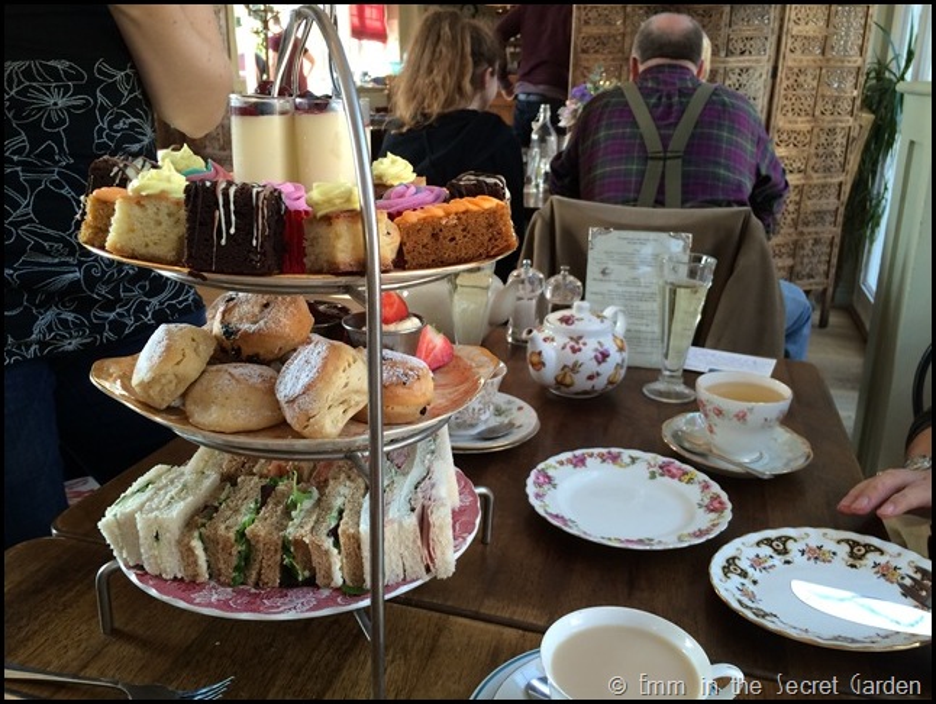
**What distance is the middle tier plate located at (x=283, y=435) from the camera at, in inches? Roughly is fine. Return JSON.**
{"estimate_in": 31}

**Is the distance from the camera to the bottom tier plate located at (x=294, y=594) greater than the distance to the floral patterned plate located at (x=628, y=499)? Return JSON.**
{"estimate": false}

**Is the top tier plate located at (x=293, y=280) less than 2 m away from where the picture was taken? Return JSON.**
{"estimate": true}

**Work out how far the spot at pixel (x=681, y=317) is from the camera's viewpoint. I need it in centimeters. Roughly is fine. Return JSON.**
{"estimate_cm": 127}

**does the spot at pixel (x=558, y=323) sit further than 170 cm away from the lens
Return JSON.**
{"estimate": false}

